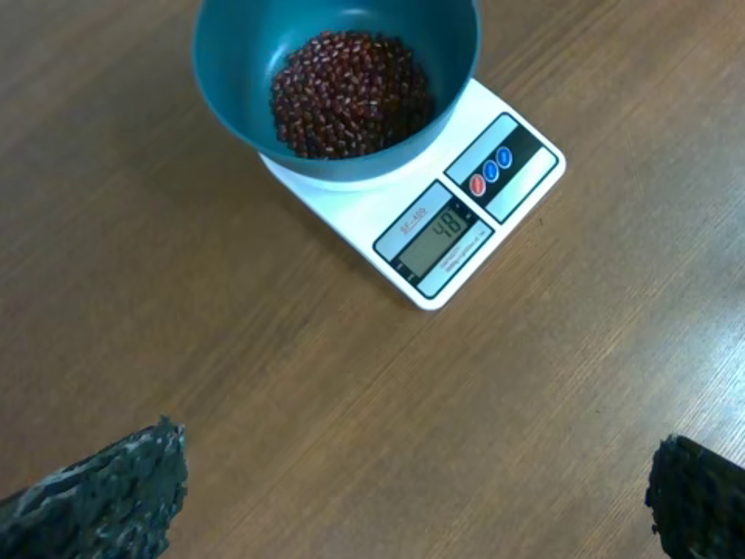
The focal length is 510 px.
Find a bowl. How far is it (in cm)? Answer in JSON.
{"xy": [250, 31], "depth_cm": 33.2}
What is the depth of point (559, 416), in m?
0.335
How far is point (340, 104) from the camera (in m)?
0.342
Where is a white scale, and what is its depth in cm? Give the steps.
Location: (427, 216)
Endpoints: (345, 240), (484, 88)
Apparent span = √((484 − 345)² + (240 − 88)²) = 206 px
Actual span ≈ 15.3 cm
Depth = focal length × actual span ÷ apparent span = 510 × 15.3 ÷ 206 = 37.9 cm
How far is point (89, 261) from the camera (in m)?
0.367
